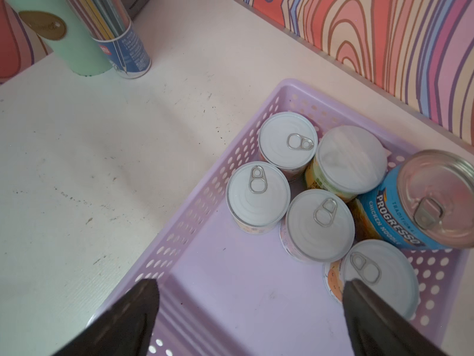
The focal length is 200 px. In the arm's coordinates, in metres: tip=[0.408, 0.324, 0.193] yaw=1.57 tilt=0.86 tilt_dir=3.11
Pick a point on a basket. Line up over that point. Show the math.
Basket: pixel (192, 216)
Going straight down, the gripper lands at: (252, 275)
Gap right in the picture ≈ -0.070 m
Gap up in the picture ≈ 0.060 m
Picture right, in the arm's axes = (cos(yaw), sin(yaw)) = (cos(1.57), sin(1.57)) = (0.001, 1.000)
Picture up, in the arm's axes = (-sin(yaw), cos(yaw)) = (-1.000, 0.001)
Move = gap right × picture right + gap up × picture up = -0.070 × (0.001, 1.000) + 0.060 × (-1.000, 0.001) = (-0.060, -0.070) m
New position = tip + move = (0.408, 0.324) + (-0.060, -0.070) = (0.348, 0.254) m
Length of the move = √((-0.060)² + (-0.070)²) = 0.092 m
Lined up before moving (within 0.02 m)? 0.092 ≥ 0.02, so no
